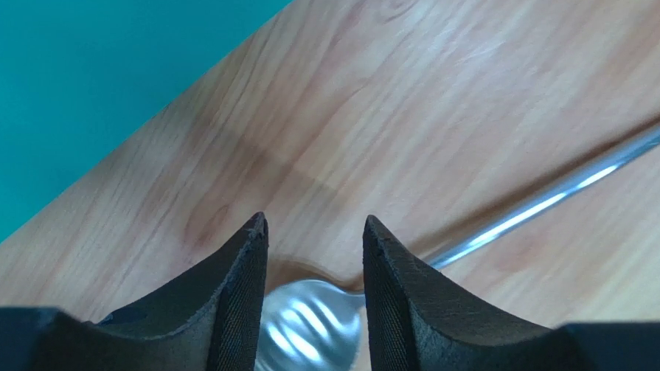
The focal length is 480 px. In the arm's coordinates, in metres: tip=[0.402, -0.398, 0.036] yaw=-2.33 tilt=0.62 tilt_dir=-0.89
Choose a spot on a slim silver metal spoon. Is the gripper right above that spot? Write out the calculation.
Slim silver metal spoon: pixel (308, 335)
Spot straight below the gripper: (310, 206)
Gap right in the image ≈ -0.001 m
Gap up in the image ≈ -0.048 m
Image right, in the arm's axes = (cos(yaw), sin(yaw)) = (cos(-2.33), sin(-2.33)) = (-0.688, -0.725)
Image up, in the arm's axes = (-sin(yaw), cos(yaw)) = (0.725, -0.688)
Move = gap right × image right + gap up × image up = -0.001 × (-0.688, -0.725) + (-0.048) × (0.725, -0.688) = (-0.034, 0.034) m
New position = tip + move = (0.402, -0.398) + (-0.034, 0.034) = (0.368, -0.364) m
Distance to move = √((-0.034)² + 0.034²) = 0.048 m
Lined up (within 0.02 m)? 0.048 ≥ 0.02, so no
